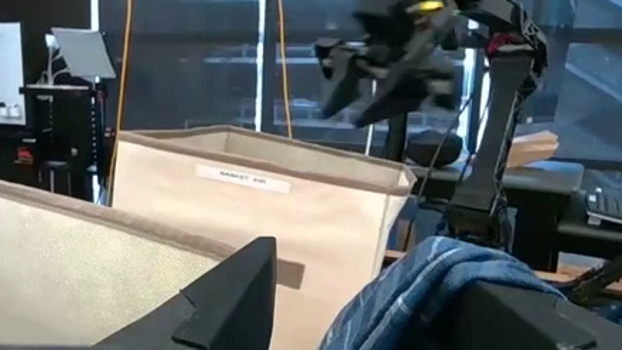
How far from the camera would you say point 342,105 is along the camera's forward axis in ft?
1.759

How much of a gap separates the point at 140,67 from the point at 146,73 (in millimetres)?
61

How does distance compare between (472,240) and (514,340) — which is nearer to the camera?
(514,340)

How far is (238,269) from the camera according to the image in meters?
0.087

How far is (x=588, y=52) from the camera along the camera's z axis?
2.770 m

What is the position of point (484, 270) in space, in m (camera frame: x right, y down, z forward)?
(0.031, 0.017, 0.084)

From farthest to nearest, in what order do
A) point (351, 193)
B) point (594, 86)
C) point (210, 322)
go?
point (594, 86) > point (351, 193) > point (210, 322)

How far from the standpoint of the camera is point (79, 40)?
3.102 m

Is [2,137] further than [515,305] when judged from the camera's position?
Yes

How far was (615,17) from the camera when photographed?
8.915 ft

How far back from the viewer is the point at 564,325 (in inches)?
2.56

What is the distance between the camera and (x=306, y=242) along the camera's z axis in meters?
0.455

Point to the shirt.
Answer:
[411, 326]

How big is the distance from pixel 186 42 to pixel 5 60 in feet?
4.315

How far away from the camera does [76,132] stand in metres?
2.847

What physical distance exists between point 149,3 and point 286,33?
3.393ft

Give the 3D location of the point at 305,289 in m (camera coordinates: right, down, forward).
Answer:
(-0.006, 0.115, 0.463)

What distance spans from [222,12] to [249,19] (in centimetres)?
20.2
